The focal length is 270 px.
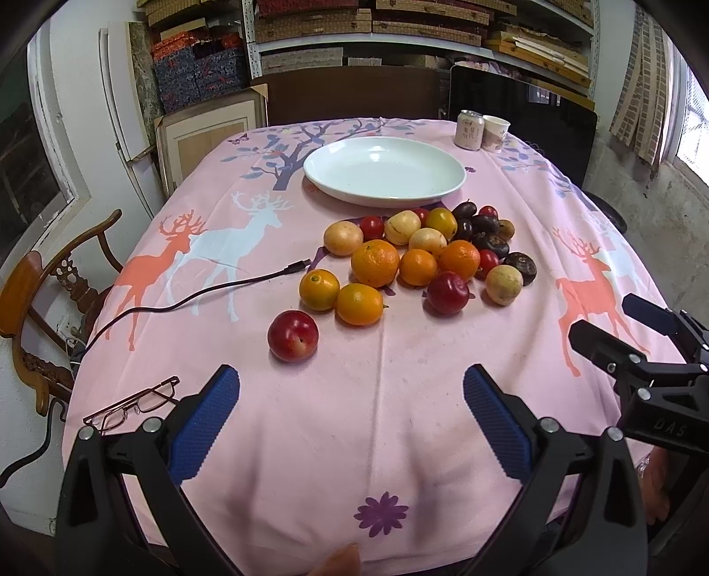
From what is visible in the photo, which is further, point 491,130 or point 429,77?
point 429,77

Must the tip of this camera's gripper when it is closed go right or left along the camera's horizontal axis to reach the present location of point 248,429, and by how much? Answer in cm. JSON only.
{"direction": "left", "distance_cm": 7.9}

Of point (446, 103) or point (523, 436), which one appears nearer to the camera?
point (523, 436)

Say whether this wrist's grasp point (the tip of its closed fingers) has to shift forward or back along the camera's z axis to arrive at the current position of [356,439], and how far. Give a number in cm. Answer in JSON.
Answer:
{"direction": "forward", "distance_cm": 4.7}

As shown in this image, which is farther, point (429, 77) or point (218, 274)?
point (429, 77)

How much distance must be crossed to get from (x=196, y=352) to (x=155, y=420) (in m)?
0.184

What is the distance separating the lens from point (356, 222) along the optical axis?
13.69 inches

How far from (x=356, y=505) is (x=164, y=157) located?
64.69 inches

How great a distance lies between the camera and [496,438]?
76mm

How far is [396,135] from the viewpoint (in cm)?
57.0

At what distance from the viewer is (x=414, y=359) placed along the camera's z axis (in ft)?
0.722

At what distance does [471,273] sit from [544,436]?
0.214 metres

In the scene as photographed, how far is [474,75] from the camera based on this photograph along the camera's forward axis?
212.3cm

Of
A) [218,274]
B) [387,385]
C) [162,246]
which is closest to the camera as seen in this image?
[387,385]

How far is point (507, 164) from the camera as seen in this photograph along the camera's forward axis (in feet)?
1.617

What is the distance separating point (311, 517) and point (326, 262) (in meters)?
0.247

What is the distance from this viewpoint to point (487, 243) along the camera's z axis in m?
0.286

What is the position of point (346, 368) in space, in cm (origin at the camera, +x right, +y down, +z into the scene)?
(-0.3, 6.2, 21.8)

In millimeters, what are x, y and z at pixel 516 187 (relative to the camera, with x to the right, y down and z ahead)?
(315, -198, 419)

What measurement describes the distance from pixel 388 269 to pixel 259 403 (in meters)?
0.164

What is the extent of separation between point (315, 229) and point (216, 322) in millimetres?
169

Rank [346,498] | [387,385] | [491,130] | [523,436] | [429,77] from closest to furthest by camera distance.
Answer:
1. [523,436]
2. [346,498]
3. [387,385]
4. [491,130]
5. [429,77]

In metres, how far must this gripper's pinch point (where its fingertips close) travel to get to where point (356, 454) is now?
0.090

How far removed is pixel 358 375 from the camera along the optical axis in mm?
213

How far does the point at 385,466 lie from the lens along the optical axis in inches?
6.39

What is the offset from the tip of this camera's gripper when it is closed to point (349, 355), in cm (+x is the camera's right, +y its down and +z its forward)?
(0.0, 1.8, 9.6)

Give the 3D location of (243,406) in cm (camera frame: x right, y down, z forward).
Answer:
(-8.6, 9.2, 19.5)
